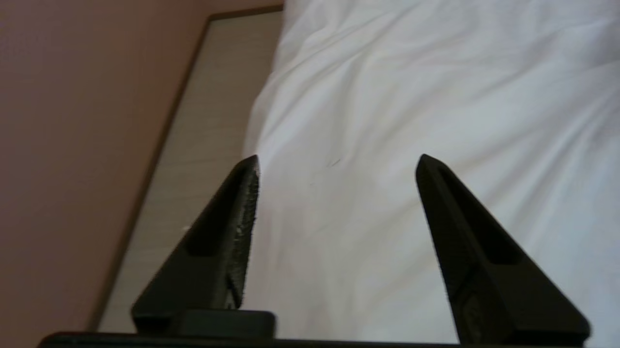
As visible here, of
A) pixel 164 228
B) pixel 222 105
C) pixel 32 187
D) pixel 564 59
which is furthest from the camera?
pixel 222 105

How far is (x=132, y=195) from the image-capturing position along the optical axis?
3.870 feet

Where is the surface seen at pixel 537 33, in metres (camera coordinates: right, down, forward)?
(0.289, -0.184, 0.396)

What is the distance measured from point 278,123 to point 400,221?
240 millimetres

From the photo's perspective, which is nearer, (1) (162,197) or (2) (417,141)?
(2) (417,141)

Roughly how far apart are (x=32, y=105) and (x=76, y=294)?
535 mm

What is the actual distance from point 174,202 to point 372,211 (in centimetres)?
109.9

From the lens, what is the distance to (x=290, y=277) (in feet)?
1.007

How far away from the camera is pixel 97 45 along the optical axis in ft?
3.559

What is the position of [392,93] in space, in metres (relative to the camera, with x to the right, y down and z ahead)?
(0.109, -0.112, 0.415)

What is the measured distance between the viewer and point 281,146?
1.438ft

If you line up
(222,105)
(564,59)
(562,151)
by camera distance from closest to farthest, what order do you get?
(562,151)
(564,59)
(222,105)

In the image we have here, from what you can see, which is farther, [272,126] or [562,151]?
[272,126]

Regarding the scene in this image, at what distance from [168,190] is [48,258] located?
489mm

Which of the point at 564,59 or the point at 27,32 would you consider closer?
the point at 564,59

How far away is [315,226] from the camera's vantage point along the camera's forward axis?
317 millimetres

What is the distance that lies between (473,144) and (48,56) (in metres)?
1.118

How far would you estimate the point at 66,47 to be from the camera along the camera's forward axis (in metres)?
0.954

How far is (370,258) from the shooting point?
269mm

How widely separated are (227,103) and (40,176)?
90.3 centimetres

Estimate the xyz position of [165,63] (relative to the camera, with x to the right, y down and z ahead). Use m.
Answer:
(-0.704, -0.561, 1.524)

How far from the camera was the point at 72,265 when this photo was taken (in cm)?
88.7

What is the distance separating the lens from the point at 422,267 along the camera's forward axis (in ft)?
0.845
